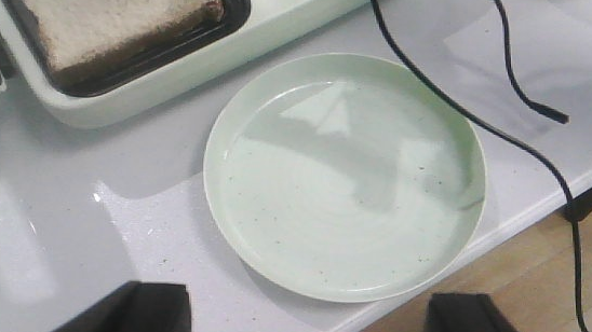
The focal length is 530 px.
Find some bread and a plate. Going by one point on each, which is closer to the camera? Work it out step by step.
Bread: at (97, 16), depth ≈ 32.3 cm
Plate: at (345, 178), depth ≈ 36.0 cm
Comparison: 32.3 < 36.0
Answer: bread
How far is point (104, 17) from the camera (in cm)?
32.3
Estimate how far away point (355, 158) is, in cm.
36.7
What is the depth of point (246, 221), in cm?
34.2
